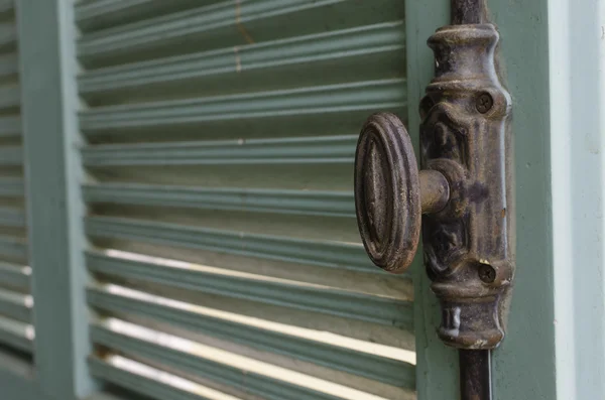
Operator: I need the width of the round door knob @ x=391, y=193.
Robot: around 35 mm
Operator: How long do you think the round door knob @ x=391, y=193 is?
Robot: around 60 mm
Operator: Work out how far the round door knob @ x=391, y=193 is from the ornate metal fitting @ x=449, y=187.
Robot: around 32 mm
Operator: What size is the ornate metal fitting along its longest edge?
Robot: around 123 mm
